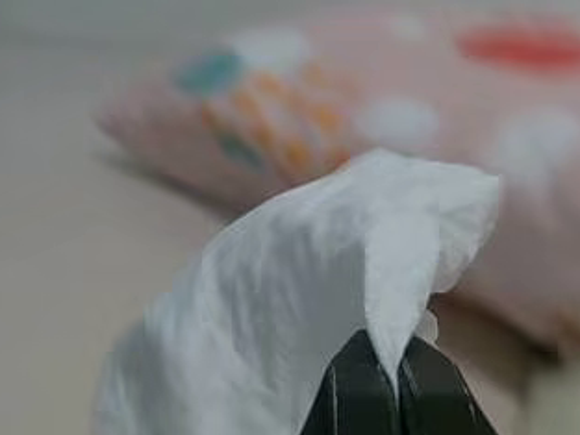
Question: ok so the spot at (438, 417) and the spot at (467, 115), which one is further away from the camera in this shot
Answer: the spot at (467, 115)

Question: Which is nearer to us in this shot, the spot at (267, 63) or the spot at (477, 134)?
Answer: the spot at (477, 134)

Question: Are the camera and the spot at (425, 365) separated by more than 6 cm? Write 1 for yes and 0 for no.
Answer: 1

